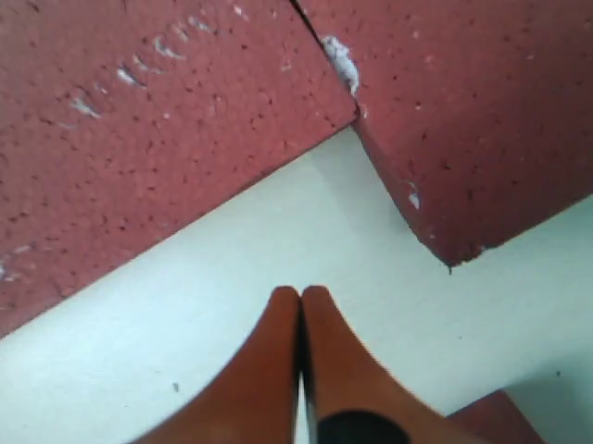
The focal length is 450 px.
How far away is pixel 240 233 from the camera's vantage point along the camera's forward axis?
17.7 cm

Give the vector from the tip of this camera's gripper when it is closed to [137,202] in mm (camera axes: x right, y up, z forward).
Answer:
(-45, 32, 7)

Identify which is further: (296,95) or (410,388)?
(410,388)

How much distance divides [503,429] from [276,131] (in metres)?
0.14

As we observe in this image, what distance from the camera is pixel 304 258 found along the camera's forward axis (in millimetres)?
177

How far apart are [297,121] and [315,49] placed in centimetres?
2.0

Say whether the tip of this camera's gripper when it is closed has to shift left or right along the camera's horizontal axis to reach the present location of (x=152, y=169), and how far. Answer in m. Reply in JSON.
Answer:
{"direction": "left", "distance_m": 0.041}

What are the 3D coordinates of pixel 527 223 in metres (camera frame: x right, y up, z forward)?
(0.064, -0.006, 0.126)

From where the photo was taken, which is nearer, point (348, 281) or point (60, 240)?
point (60, 240)

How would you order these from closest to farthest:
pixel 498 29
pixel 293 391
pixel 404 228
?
pixel 293 391 < pixel 498 29 < pixel 404 228

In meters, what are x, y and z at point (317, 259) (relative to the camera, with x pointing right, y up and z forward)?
(0.009, -0.023, 0.177)

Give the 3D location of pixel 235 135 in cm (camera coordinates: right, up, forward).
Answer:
(-1.6, 1.8, 12.5)

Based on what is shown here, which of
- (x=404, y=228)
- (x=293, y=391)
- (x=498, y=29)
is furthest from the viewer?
(x=404, y=228)

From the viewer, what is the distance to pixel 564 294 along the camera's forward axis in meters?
0.18

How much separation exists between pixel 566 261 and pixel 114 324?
0.579 feet

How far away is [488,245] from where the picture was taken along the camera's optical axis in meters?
0.13

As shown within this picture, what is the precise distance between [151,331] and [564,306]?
0.528 feet

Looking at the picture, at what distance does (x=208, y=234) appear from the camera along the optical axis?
177 mm

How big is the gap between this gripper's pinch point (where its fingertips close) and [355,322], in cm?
6.5

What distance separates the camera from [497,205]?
12.6 centimetres

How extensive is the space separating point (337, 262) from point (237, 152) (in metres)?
0.07

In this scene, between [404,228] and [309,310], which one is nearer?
[309,310]

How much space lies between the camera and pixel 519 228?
0.13 metres

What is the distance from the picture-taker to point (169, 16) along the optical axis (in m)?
0.12

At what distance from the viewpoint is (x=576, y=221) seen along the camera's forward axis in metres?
0.18

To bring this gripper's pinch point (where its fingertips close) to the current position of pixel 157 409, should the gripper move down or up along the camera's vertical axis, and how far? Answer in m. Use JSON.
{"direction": "down", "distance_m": 0.050}

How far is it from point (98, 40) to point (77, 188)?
41 mm
